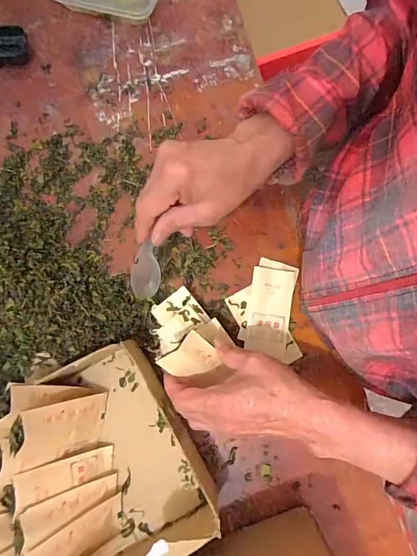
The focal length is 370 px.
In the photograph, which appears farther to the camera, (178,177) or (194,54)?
(194,54)

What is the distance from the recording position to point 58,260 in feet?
1.539

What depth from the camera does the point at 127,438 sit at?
0.449 m

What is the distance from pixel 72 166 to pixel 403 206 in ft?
1.390

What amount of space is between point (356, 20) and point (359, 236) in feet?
0.623

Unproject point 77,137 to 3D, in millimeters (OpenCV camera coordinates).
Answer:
(-187, -201, 514)

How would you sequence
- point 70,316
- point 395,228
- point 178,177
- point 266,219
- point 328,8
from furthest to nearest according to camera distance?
point 328,8 → point 266,219 → point 70,316 → point 178,177 → point 395,228

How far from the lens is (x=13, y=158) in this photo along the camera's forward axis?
506 mm

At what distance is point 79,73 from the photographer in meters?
0.530

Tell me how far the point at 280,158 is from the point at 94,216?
0.281 meters

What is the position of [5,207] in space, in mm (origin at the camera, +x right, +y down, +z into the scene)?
(-274, -96, 488)

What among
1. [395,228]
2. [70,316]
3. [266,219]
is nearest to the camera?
[395,228]

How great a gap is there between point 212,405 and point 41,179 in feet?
1.246

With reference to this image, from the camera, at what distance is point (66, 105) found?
0.521 metres

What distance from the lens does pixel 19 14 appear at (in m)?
0.537

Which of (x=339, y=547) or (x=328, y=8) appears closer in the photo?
(x=339, y=547)

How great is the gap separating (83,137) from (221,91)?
210 mm

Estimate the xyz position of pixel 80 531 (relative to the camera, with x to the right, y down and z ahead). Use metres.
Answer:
(-0.133, 0.264, 0.393)

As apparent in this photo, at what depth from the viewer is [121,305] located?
1.516 ft

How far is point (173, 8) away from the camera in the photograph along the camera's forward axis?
0.541 metres

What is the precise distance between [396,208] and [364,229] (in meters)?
0.036

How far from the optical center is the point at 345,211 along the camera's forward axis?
1.041ft

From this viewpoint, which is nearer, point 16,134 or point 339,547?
point 339,547
